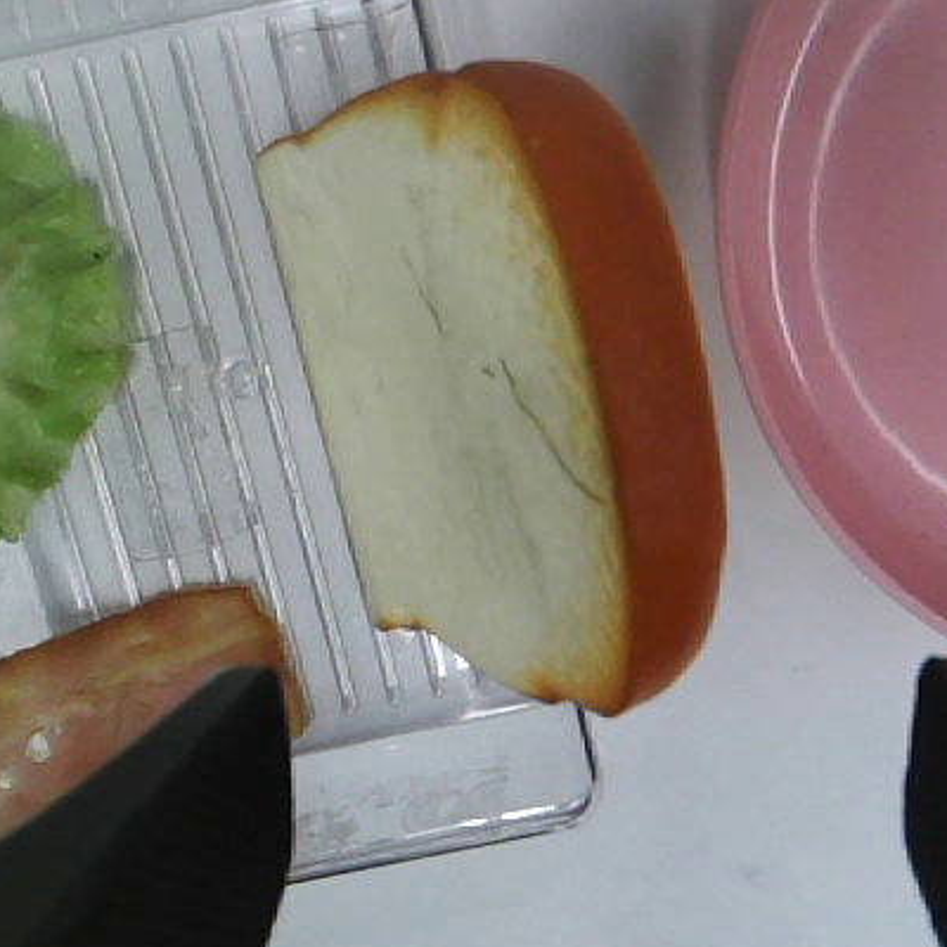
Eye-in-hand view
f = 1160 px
- The bread slice at <474, 240> is on the left or the right of the end effector?
- In this image, the bread slice at <474, 240> sits on the gripper's left.
- how far forward along the approach axis is the bread slice at <474, 240> relative to the finger tips
- For the fingertips to be even with the bread slice at <474, 240>, the arm must advance 2.7 in.
